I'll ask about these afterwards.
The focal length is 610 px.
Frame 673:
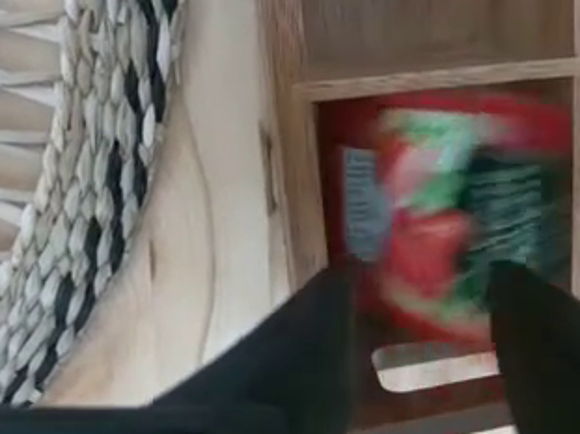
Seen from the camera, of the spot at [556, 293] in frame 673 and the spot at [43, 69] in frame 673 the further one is the spot at [43, 69] in frame 673.
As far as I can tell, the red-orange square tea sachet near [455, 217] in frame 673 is 106mm from the camera.
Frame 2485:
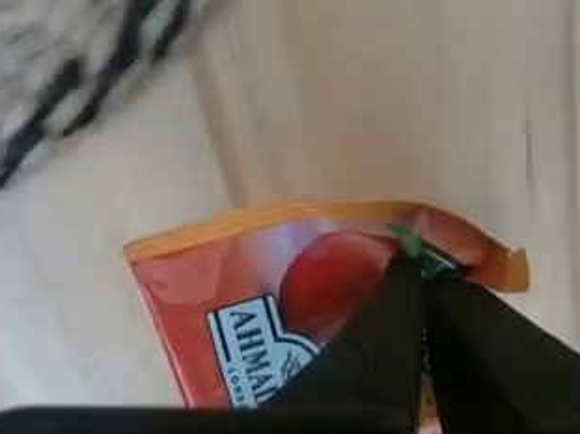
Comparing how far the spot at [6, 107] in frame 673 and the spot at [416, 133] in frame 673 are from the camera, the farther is the spot at [6, 107] in frame 673.
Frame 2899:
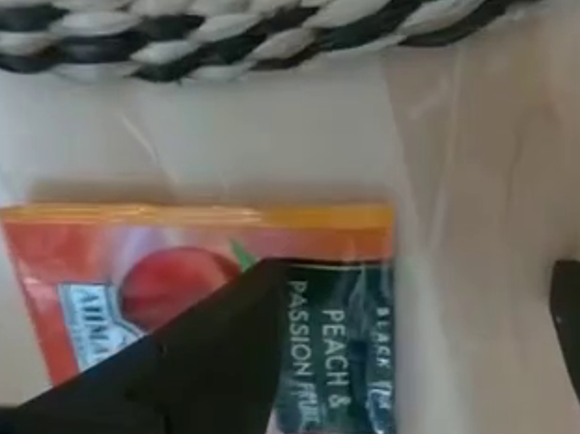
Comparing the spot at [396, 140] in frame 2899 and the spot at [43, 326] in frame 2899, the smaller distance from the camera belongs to the spot at [396, 140] in frame 2899.
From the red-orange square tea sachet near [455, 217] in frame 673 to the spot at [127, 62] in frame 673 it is 104mm.
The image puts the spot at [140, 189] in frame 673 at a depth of 179mm.
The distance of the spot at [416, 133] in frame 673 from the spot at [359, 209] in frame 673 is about 17mm.
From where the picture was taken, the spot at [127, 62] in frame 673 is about 168mm away.
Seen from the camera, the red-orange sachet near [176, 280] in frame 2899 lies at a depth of 120mm.
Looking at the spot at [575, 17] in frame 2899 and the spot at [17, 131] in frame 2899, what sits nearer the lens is the spot at [575, 17] in frame 2899.
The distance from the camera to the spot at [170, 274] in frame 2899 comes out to 119mm.
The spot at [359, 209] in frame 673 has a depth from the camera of 110mm.
